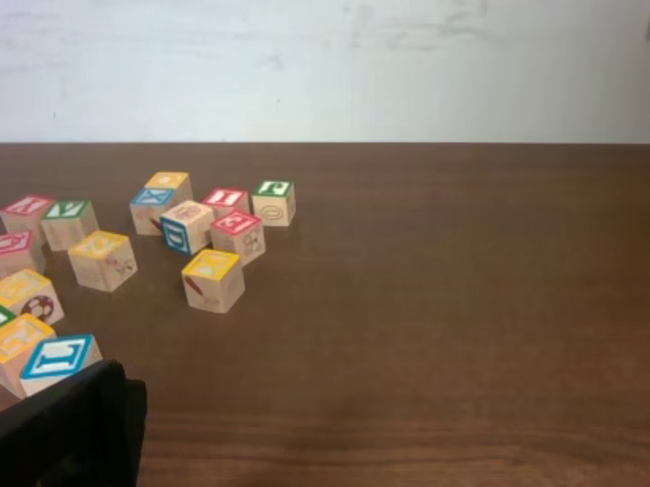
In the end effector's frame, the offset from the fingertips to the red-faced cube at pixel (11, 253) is 27 cm to the left, 11 cm down and 24 cm forward.
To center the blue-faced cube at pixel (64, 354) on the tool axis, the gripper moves 18 cm to the left and 12 cm down.
